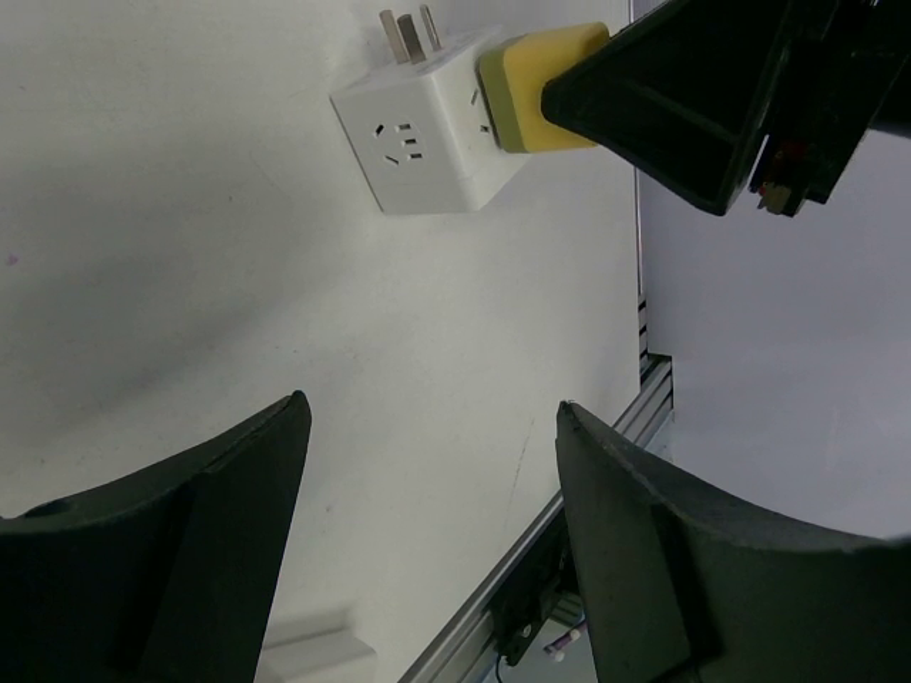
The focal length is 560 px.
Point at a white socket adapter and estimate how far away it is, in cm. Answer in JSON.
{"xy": [416, 120], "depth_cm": 22.1}
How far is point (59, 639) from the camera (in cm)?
6.0
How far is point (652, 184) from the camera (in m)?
0.59
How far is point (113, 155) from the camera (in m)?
0.18
